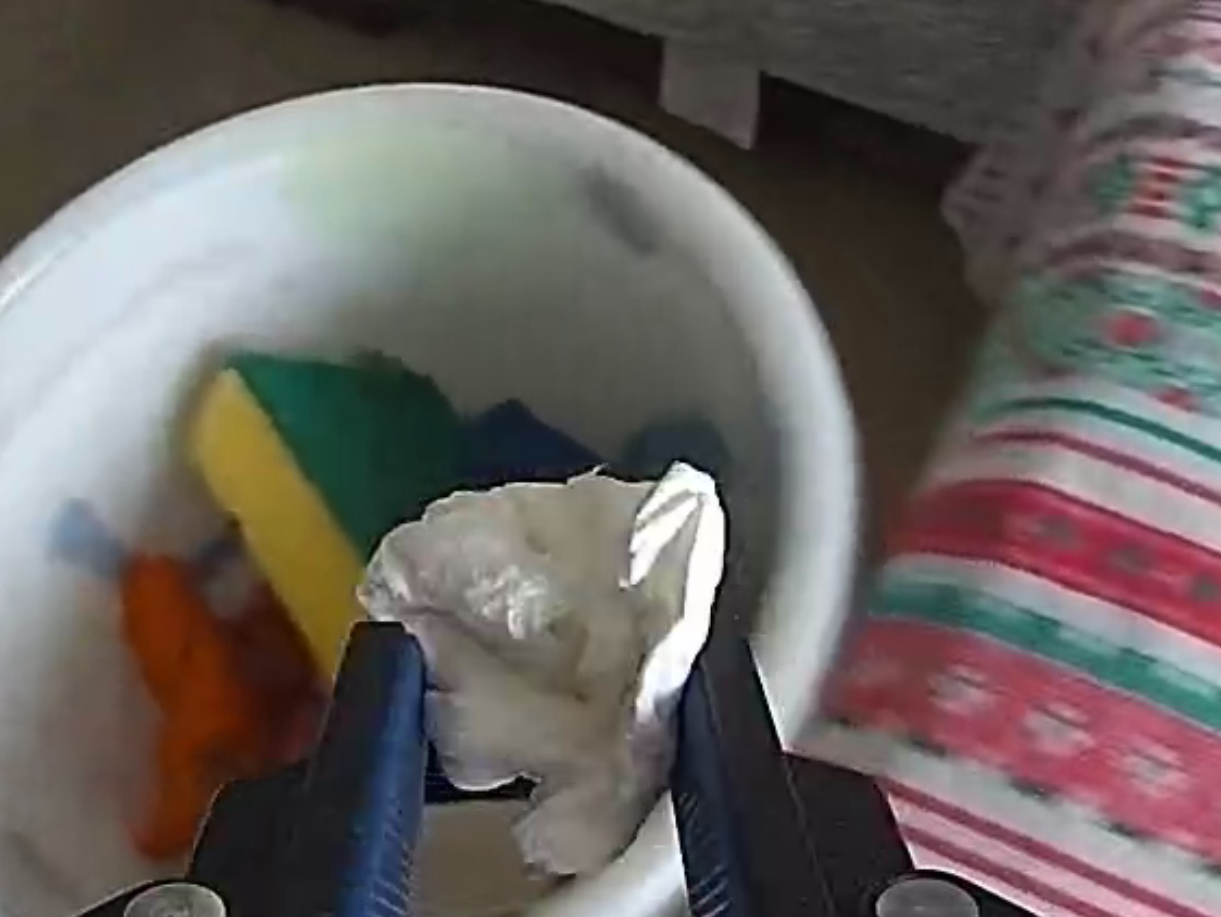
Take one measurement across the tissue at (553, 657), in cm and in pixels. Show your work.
Real size ≈ 3.9 cm
Edges: (532, 484), (580, 872)
Size in pixels = √((580 - 532)² + (872 - 484)²) = 391 px
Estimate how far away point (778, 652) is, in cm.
18.3
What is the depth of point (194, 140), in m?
0.27
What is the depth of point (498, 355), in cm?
31.6
